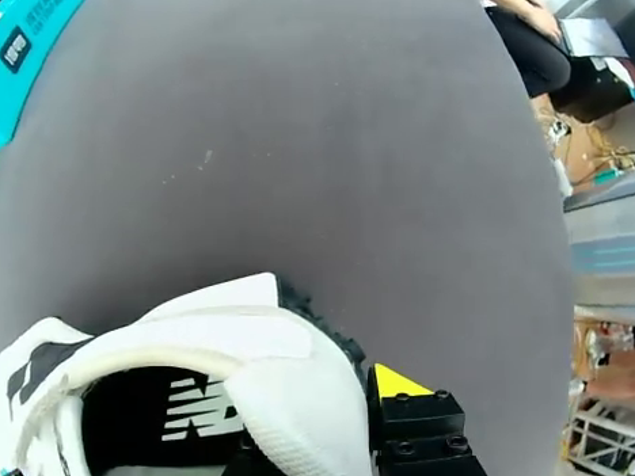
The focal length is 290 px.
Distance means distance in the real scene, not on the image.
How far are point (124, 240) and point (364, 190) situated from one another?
0.615 feet

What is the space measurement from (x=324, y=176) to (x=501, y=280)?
17.3 cm

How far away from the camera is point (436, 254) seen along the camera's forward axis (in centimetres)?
20.7

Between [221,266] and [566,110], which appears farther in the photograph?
[566,110]

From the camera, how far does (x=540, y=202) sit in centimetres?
22.7

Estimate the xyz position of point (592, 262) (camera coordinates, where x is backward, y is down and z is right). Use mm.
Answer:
(-369, 38, 534)

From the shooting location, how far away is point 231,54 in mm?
216

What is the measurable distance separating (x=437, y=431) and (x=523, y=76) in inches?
43.12

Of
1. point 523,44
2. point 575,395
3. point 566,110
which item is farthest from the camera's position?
point 566,110

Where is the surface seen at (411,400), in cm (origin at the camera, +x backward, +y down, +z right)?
(-8.0, 5.4, 3.0)

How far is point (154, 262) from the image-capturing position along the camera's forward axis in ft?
0.605

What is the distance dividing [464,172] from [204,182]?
21.0 cm

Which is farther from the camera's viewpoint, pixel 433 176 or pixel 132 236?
pixel 433 176

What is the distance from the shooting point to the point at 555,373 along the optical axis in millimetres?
203

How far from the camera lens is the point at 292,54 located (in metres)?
0.221

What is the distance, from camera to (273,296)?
12.0cm

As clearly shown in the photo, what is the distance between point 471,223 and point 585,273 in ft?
1.481

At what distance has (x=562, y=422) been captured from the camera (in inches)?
7.69

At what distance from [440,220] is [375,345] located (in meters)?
0.109

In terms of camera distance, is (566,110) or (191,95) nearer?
(191,95)

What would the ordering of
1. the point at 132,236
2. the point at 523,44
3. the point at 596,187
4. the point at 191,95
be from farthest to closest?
the point at 523,44, the point at 596,187, the point at 191,95, the point at 132,236

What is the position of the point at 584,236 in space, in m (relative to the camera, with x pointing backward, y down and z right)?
(-0.402, -0.014, 0.544)

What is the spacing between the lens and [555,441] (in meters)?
0.191
